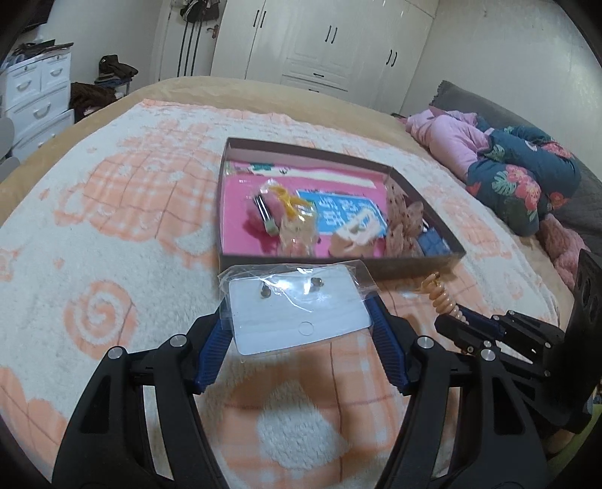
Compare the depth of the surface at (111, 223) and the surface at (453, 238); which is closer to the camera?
The surface at (111, 223).
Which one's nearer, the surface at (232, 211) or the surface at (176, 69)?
The surface at (232, 211).
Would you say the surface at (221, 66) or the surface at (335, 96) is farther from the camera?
The surface at (335, 96).
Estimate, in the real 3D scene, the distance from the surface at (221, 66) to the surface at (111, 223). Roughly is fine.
Around 9 feet.
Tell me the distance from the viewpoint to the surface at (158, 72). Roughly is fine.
Around 7 feet.
